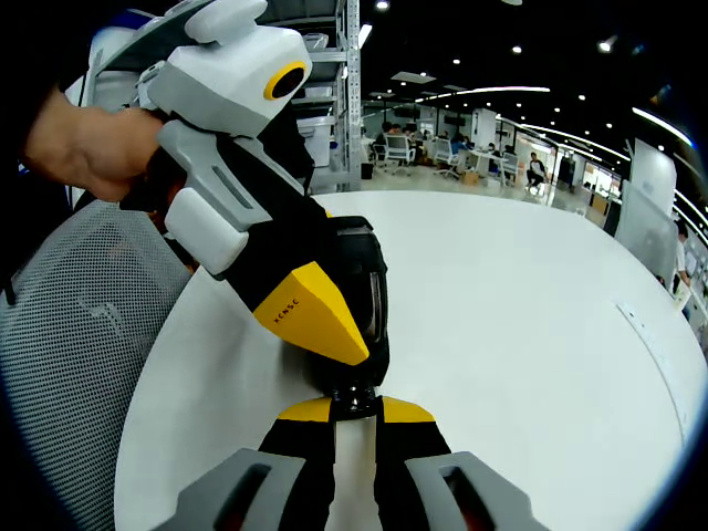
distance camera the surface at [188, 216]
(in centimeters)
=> About 6.2 centimeters.
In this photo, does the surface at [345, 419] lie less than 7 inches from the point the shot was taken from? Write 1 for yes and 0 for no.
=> 1
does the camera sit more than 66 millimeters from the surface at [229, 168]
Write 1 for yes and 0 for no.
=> 1
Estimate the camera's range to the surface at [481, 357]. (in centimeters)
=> About 15.2 centimeters.
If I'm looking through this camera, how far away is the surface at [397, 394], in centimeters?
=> About 13.5 centimeters.
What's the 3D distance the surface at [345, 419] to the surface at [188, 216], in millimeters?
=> About 119 millimeters.
